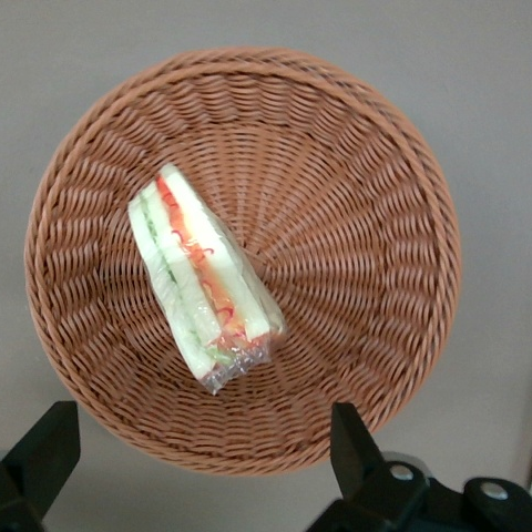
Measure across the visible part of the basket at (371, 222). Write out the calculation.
True size ≈ 29.0 cm
Edges: (54, 368), (429, 152)
Size in the image = √((429 − 54)² + (368 − 152)²) = 433 px
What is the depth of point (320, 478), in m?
0.37
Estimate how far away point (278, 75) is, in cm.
26.7
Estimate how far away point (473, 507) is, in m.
0.09
